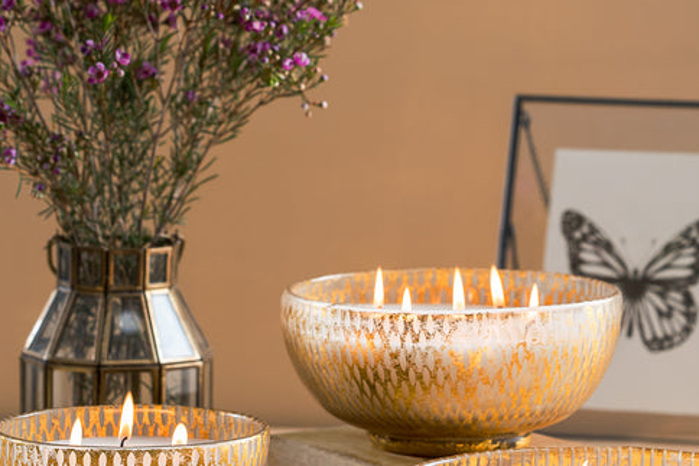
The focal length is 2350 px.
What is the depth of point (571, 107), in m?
2.11
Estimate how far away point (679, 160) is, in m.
2.06
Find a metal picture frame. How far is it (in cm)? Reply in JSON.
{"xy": [653, 134], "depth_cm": 207.7}
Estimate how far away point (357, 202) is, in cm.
218.9
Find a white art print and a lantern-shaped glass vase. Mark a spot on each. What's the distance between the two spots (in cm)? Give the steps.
White art print: pixel (652, 266), depth: about 202.9 cm
Lantern-shaped glass vase: pixel (114, 332), depth: about 163.5 cm
Difference in the image plane: about 41.6 cm
Depth difference = 202.9 - 163.5 = 39.4 cm
Straight-line distance = sqrt(difference in the image plane^2 + depth difference^2) = sqrt(41.6^2 + 39.4^2) = 57.3 cm
